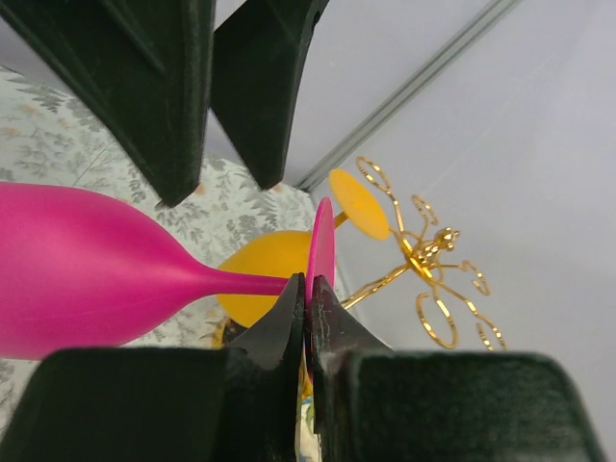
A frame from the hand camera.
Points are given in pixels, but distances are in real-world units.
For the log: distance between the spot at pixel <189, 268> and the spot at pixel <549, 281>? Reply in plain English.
The distance is about 24.3 inches.
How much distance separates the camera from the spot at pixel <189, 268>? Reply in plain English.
Around 6.2 inches.
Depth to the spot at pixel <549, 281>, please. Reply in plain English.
Roughly 23.4 inches.
